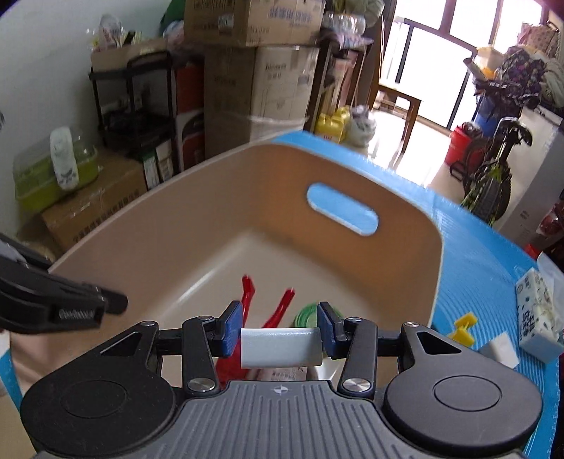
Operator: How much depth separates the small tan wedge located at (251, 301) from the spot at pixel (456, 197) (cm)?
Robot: no small tan wedge in view
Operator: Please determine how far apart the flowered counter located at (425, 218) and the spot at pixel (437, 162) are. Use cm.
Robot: no flowered counter in view
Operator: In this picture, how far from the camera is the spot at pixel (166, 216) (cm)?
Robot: 20.2
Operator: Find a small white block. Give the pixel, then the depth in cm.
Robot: (281, 347), 11.4 centimeters
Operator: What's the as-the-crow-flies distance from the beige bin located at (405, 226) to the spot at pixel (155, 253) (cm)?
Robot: 22.5
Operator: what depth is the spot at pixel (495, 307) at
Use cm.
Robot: 29.1
